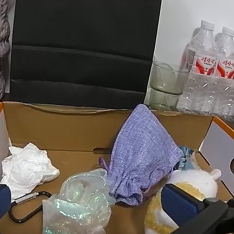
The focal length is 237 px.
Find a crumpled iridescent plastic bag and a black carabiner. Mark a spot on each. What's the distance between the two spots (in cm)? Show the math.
Crumpled iridescent plastic bag: at (76, 215), depth ~ 17.7 cm
Black carabiner: at (27, 207), depth ~ 23.8 cm
Difference in the image plane ~ 5.7 cm
Depth difference = 23.8 - 17.7 = 6.1 cm
Distance = sqrt(difference in the image plane**2 + depth difference**2) = sqrt(5.7**2 + 6.1**2) = 8.3 cm
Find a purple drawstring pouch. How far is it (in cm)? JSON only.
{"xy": [140, 161], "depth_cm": 26.2}
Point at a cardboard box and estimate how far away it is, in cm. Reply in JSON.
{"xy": [227, 131], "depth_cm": 31.0}
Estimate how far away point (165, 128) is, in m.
0.34
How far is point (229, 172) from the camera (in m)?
0.29
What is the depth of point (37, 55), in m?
0.40
